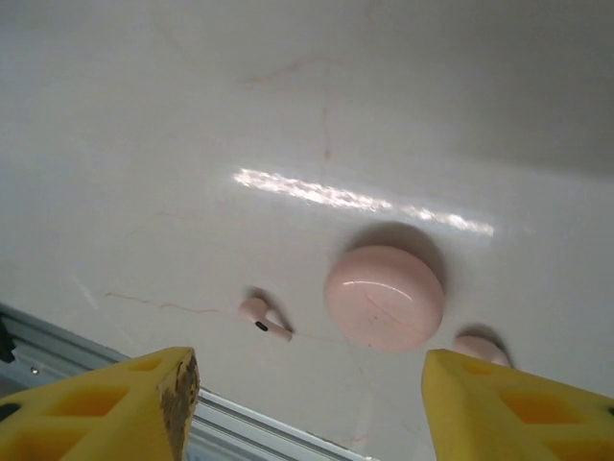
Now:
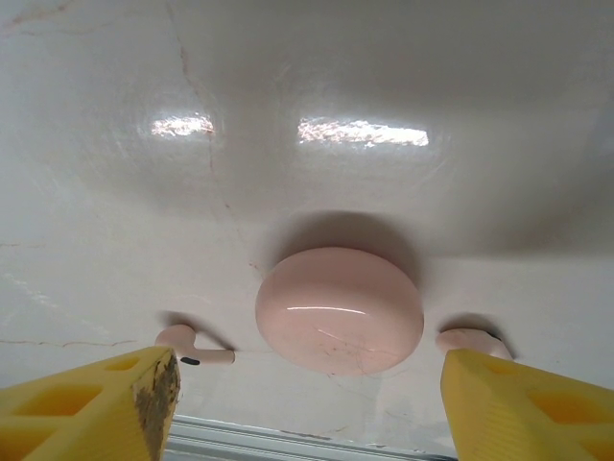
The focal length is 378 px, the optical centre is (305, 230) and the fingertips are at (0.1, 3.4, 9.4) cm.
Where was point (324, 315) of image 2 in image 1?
[374, 287]
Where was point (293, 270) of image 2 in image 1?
[358, 256]
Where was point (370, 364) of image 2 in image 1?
[399, 338]
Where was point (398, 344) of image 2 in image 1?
[422, 322]
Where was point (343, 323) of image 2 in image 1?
[387, 295]
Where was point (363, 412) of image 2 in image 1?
[379, 419]
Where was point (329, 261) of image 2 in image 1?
[385, 252]
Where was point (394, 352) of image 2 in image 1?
[418, 329]
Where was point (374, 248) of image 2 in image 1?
[418, 256]
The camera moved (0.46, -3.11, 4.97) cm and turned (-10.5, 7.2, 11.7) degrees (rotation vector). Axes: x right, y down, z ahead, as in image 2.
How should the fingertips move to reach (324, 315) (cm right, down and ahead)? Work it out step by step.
In image 1: (374, 287)
Lens distortion: small
Without the rotation = (374, 287) rotated by (10.5, -7.2, -11.7) degrees = (328, 207)
Shift in y = 207 - 315 = -108 px
Pixels from centre = 207 - 230 = -23 px
Depth = (focal length * move down - pixels from centre * move ahead) / shift = (378 * (-3.11) - (-23) * 4.97) / (-108) = (-1175.58 - (-114.31)) / (-108) = -1061.27 / (-108) = 9.8 cm
Right of the camera = (x - centre x) * depth / focal length = (324 - 305) * 9.8 / 378 = 0.5 cm
Down from the camera = (y - centre y) * depth / focal length = (315 - 230) * 9.8 / 378 = 2.2 cm
Offset = (right, down, depth) - fingertips = (0.5, 2.2, 9.8) - (0.1, 3.4, 9.4) = (0.4, -1.2, 0.4) cm
Between the fingers? maybe
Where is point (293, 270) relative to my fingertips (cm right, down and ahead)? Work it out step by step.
In image 1: (358, 256)
Lens distortion: small
Without the rotation = (358, 256) rotated by (10.5, -7.2, -11.7) degrees = (308, 181)
Shift in y = 181 - 270 = -89 px
Pixels from centre = 181 - 230 = -49 px
Depth = (focal length * move down - pixels from centre * move ahead) / shift = (378 * (-3.11) - (-49) * 4.97) / (-89) = (-1175.58 - (-243.53)) / (-89) = -932.05 / (-89) = 10.5 cm
Right of the camera = (x - centre x) * depth / focal length = (293 - 305) * 10.5 / 378 = -0.3 cm
Down from the camera = (y - centre y) * depth / focal length = (270 - 230) * 10.5 / 378 = 1.1 cm
Offset = (right, down, depth) - fingertips = (-0.3, 1.1, 10.5) - (0.1, 3.4, 9.4) = (-0.4, -2.3, 1.1) cm
Between the fingers? no
